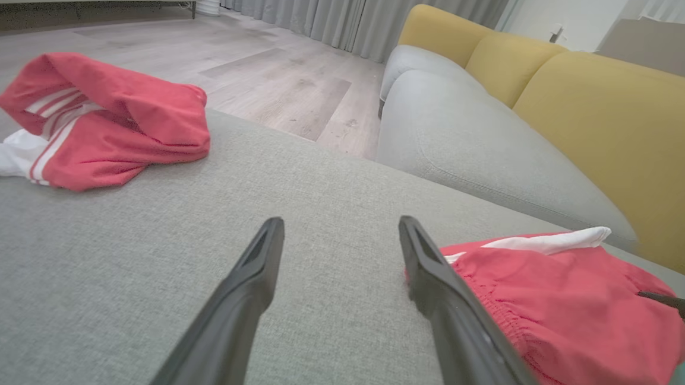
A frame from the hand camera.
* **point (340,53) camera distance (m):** 3.19
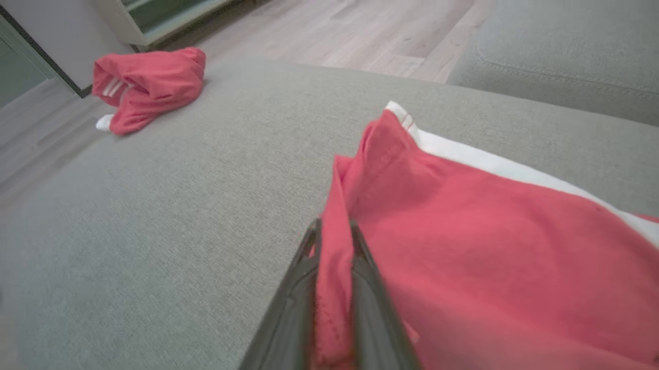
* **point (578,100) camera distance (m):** 0.31
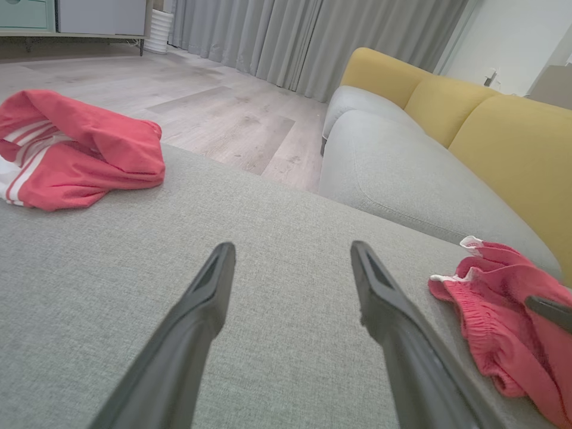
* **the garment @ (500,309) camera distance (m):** 0.24
